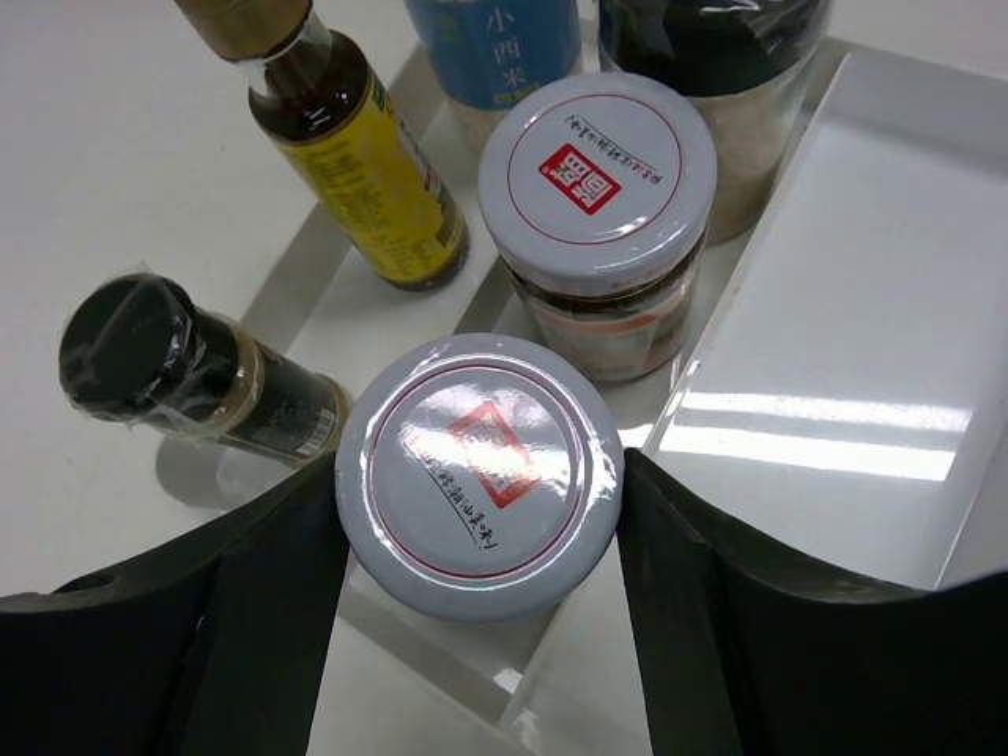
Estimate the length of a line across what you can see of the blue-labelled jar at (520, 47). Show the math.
Actual size ≈ 5.4 cm
Opposite edges: (439, 82), (578, 23)
Size in pixels = sqrt((578 - 439)^2 + (82 - 23)^2) = 151 px
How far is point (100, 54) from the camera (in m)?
0.356
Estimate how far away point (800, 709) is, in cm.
5.8
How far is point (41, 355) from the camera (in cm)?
30.4
